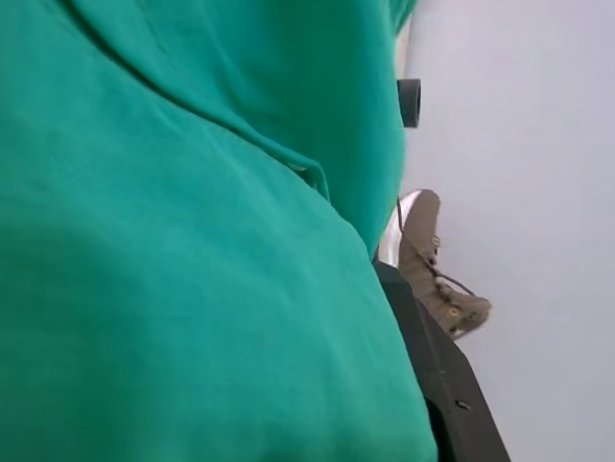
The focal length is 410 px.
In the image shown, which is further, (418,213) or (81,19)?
(418,213)

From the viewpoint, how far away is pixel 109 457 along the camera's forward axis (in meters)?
0.070

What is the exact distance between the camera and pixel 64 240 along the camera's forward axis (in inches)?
2.61

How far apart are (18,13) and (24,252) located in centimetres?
3.8

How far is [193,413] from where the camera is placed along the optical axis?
7.6 cm

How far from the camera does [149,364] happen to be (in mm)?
73

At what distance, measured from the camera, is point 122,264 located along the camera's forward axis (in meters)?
0.073

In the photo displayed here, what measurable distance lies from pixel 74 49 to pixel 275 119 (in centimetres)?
4.5

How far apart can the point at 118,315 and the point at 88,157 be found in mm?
28

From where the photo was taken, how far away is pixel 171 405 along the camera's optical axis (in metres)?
0.074

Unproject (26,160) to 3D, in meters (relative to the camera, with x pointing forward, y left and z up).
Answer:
(0.063, 0.043, 0.011)

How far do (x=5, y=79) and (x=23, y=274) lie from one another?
0.031m

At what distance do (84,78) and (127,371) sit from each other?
50mm

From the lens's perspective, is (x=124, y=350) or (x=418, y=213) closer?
(x=124, y=350)

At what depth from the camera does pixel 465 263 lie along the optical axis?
1.824 ft

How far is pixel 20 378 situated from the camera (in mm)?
65

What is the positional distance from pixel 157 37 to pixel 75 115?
0.022 metres

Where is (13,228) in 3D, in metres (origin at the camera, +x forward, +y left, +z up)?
(0.061, 0.044, 0.000)

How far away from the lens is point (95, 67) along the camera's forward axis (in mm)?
69

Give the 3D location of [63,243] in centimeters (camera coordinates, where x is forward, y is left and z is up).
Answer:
(6.6, 4.0, -0.2)
